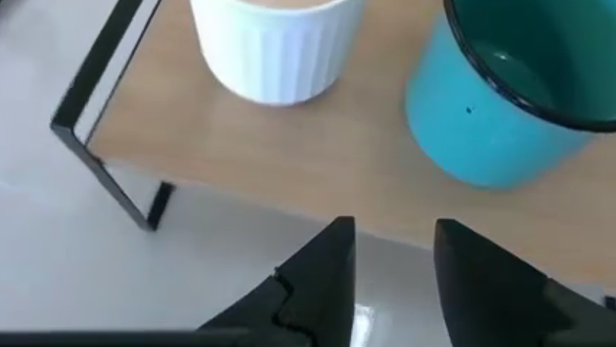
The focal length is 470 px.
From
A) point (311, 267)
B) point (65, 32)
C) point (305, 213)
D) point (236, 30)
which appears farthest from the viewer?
point (65, 32)

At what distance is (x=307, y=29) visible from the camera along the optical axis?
0.194 m

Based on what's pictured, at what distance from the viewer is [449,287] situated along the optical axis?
0.091m

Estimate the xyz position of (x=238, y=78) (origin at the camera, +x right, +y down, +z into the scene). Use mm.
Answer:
(-34, -48, 236)

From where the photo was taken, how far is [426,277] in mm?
396

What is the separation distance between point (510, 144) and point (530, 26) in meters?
0.093

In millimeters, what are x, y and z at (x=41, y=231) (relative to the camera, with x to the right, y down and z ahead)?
(-205, 44, 382)

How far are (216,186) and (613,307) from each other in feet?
1.211

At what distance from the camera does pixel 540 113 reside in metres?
0.176

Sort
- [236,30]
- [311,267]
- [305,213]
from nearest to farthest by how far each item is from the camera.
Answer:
[311,267]
[236,30]
[305,213]

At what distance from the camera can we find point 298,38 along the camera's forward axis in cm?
19.9

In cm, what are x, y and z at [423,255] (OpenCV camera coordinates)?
(10.2, 7.2, 40.2)

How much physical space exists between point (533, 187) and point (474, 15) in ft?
0.351

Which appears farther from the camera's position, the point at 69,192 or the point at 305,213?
the point at 69,192

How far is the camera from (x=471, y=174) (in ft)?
0.819

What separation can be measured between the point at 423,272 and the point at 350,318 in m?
0.323

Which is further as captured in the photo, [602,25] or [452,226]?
[602,25]

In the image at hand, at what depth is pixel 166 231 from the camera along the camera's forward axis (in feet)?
1.282

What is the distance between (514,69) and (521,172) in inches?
3.04

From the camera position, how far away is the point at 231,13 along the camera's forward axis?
0.623 feet

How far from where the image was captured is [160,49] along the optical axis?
0.280 m

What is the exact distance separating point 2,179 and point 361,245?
0.294 m

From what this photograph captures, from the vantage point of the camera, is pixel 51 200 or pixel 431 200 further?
pixel 51 200
